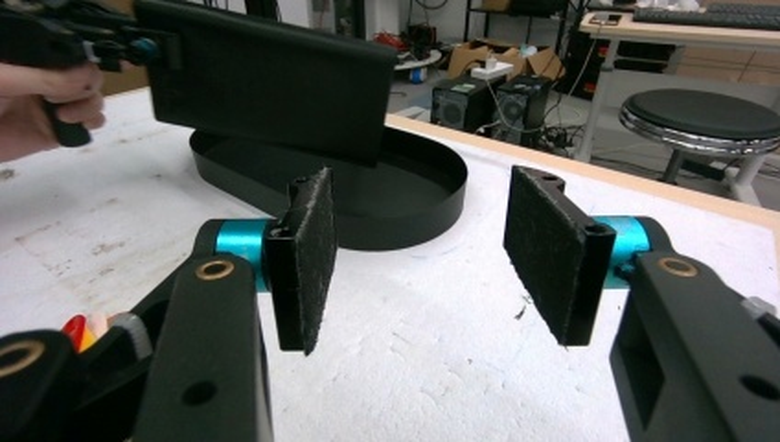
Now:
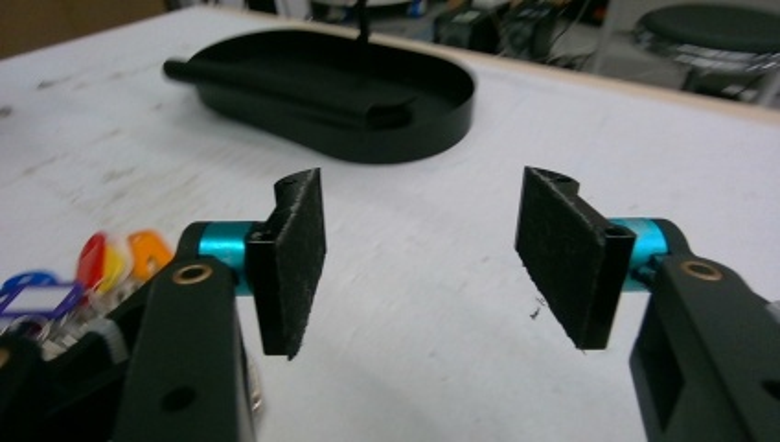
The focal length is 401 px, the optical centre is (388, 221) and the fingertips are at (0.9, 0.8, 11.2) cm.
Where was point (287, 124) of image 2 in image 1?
[281, 204]
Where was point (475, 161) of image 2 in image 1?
[464, 250]
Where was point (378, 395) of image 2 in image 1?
out of view
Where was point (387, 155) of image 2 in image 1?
[377, 240]
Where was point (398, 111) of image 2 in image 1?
[391, 195]
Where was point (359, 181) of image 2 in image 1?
[349, 266]
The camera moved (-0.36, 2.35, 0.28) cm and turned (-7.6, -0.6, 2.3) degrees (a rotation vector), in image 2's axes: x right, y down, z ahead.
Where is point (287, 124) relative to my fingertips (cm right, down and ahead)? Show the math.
In image 1: (281, 204)
Lens distortion: small
With the camera's turn undone = (281, 204) rotated by (7.6, 0.6, -2.3) degrees = (282, 155)
Disparity in y = 155 - 124 = 31 px
Pixels from centre = 155 - 221 = -66 px
Depth = (focal length × move down - pixels from centre × move ahead) / disparity = (401 × 2.35 - (-66) × 0.28) / 31 = (942.35 - (-18.48)) / 31 = 960.83 / 31 = 31.0 cm
Right of the camera = (x - centre x) × depth / focal length = (287 - 388) × 31.0 / 401 = -7.8 cm
Down from the camera = (y - centre y) × depth / focal length = (124 - 221) × 31.0 / 401 = -7.5 cm
From the fingertips = (right, down, depth) - fingertips = (-7.8, -7.5, 31.0) - (0.9, 0.8, 11.2) = (-8.7, -8.3, 19.8) cm
Between the fingers? no
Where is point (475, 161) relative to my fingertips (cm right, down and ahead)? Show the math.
In image 1: (464, 250)
Lens distortion: small
With the camera's turn undone = (464, 250) rotated by (7.6, 0.6, -2.3) degrees = (468, 194)
Disparity in y = 194 - 161 = 33 px
Pixels from centre = 194 - 221 = -27 px
Depth = (focal length × move down - pixels from centre × move ahead) / disparity = (401 × 2.35 - (-27) × 0.28) / 33 = (942.35 - (-7.56)) / 33 = 949.91 / 33 = 28.8 cm
Right of the camera = (x - centre x) × depth / focal length = (475 - 388) × 28.8 / 401 = 6.2 cm
Down from the camera = (y - centre y) × depth / focal length = (161 - 221) × 28.8 / 401 = -4.3 cm
From the fingertips = (right, down, depth) - fingertips = (6.2, -4.3, 28.8) - (0.9, 0.8, 11.2) = (5.3, -5.1, 17.6) cm
Between the fingers? no
